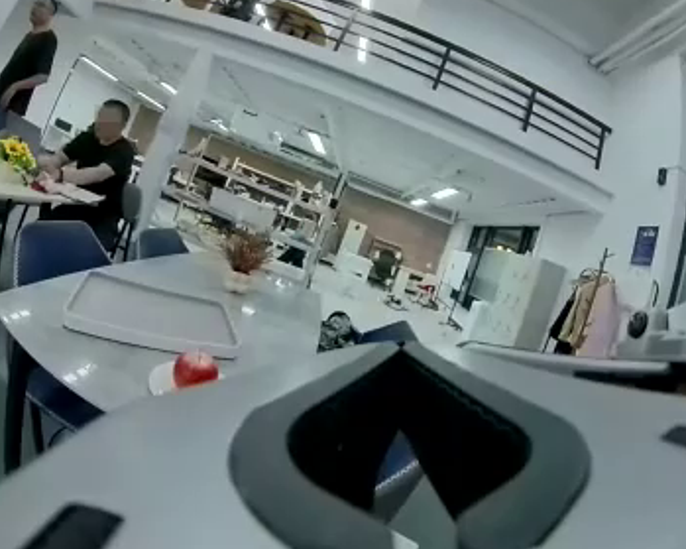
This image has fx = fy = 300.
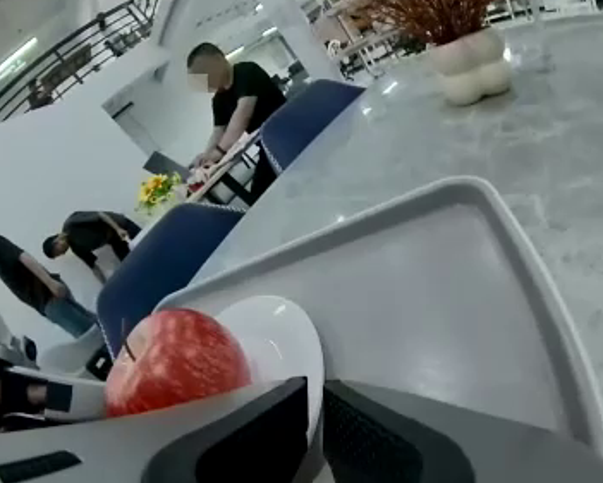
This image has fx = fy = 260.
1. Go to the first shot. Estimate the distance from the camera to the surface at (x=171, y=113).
The surface at (x=171, y=113) sits about 2.86 m away.
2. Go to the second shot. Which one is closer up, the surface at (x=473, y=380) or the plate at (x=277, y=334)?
The surface at (x=473, y=380) is nearer.
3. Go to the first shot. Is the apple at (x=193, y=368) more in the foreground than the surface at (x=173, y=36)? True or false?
true
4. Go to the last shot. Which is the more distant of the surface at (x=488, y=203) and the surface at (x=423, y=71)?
The surface at (x=423, y=71) is further away.
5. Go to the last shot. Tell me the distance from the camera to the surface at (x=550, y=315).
Approximately 0.08 m.
